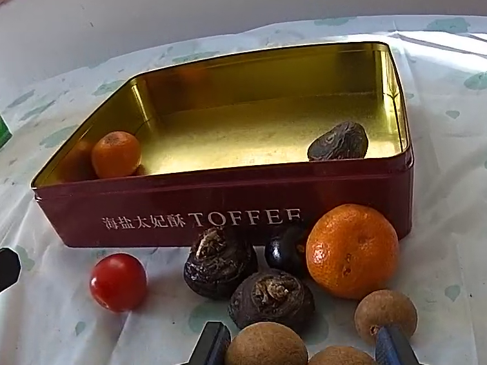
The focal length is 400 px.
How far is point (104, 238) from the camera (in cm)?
22.8
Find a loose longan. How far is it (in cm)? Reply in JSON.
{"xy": [385, 315], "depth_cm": 14.8}
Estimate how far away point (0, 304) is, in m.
0.21
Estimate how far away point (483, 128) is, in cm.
26.8
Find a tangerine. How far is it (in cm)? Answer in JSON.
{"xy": [352, 250], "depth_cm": 16.3}
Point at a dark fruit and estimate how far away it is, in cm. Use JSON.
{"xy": [284, 248], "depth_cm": 18.6}
